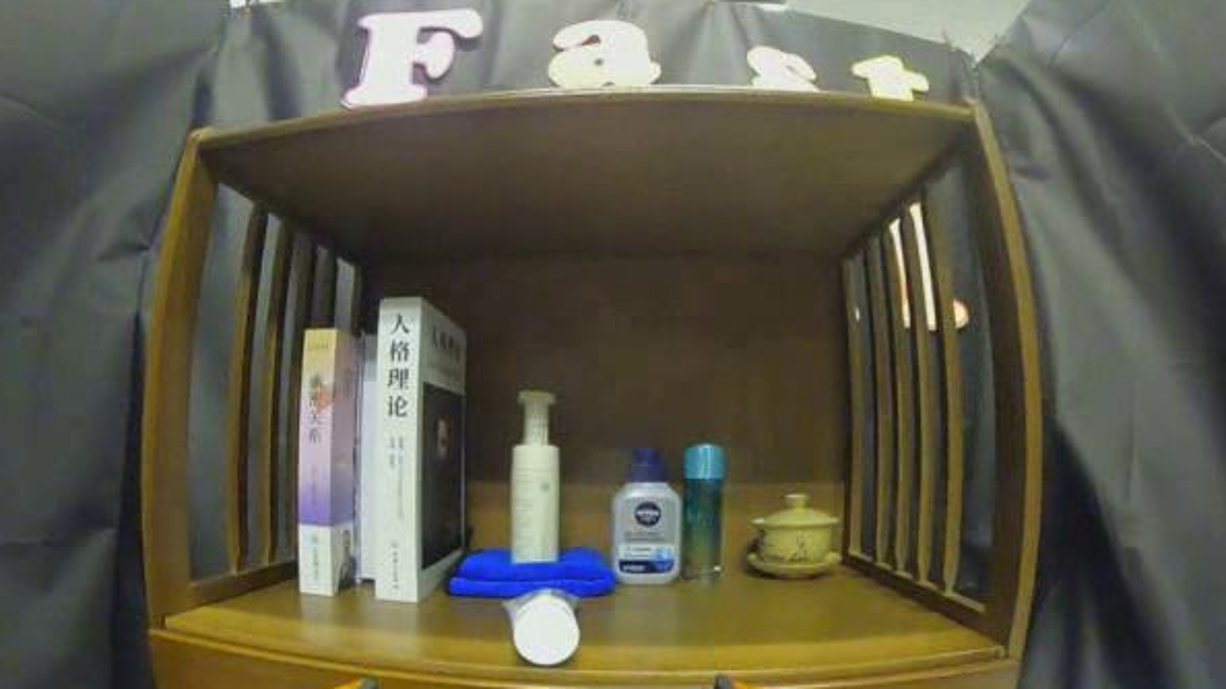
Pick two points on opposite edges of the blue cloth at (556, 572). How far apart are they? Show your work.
Actual size ≈ 12.6 cm
Opposite edges: (457, 572), (611, 572)
Apparent size = 611 − 457 = 154 px
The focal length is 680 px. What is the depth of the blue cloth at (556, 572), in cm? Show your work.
Depth = focal length × actual size / apparent size = 680 × 12.6 / 154 = 55.6 cm
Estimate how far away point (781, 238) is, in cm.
63.3
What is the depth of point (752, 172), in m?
0.48
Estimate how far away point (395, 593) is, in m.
0.49
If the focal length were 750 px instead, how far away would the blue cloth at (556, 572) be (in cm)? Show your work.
Depth = focal length × actual size / apparent size = 750 × 12.6 / 154 = 61.4 cm
